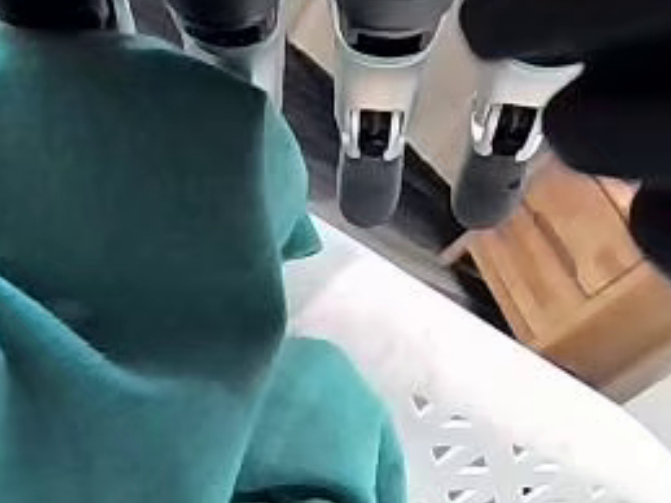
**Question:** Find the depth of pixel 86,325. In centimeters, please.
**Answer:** It's 9.8 centimeters away.

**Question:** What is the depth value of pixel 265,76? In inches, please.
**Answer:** The depth is 4.8 inches.

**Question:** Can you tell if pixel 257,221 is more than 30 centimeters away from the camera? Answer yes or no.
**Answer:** No.

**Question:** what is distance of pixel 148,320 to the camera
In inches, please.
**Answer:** The depth is 3.9 inches.

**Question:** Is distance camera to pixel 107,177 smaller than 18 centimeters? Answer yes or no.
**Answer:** Yes.

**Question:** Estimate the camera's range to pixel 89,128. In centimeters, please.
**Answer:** Looks like 10.0 centimeters.

